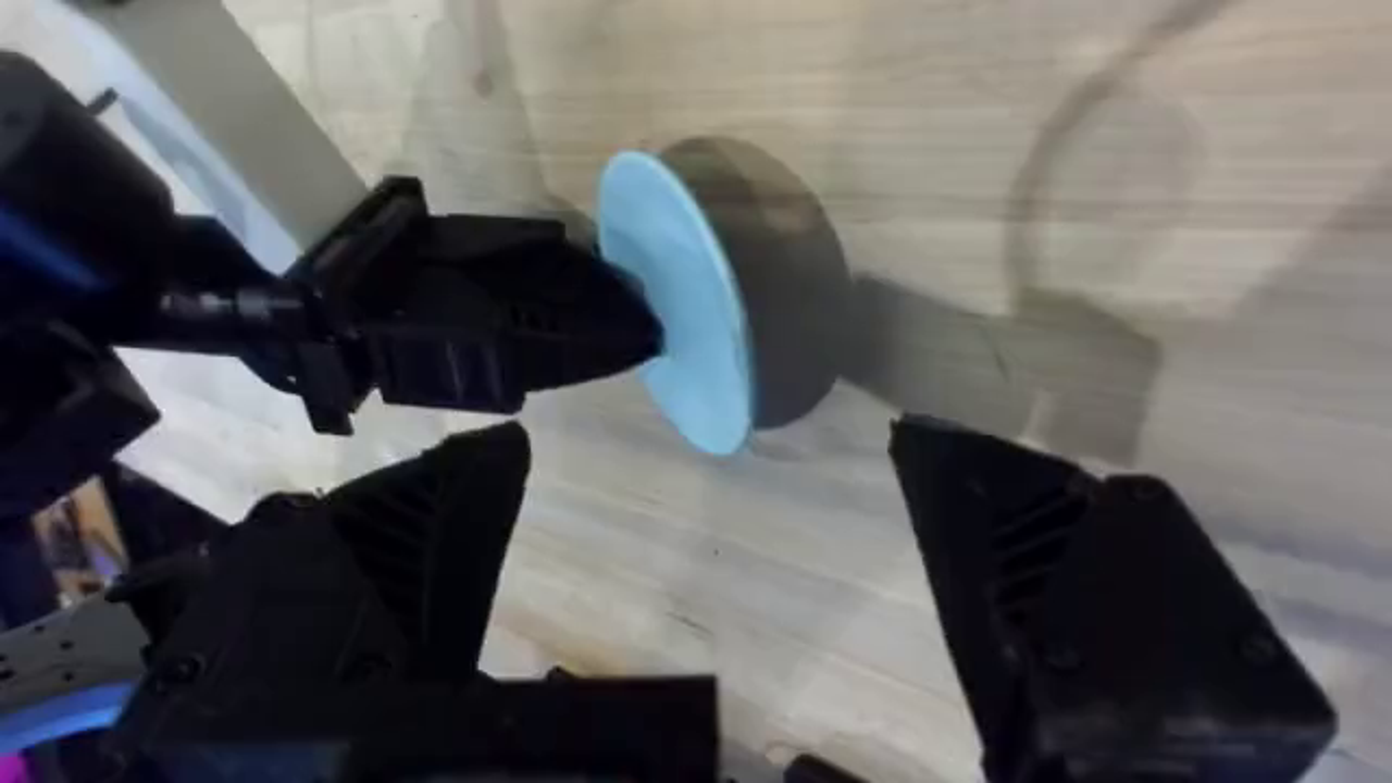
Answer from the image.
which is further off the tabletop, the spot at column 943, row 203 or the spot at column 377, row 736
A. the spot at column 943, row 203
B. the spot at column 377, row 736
B. the spot at column 377, row 736
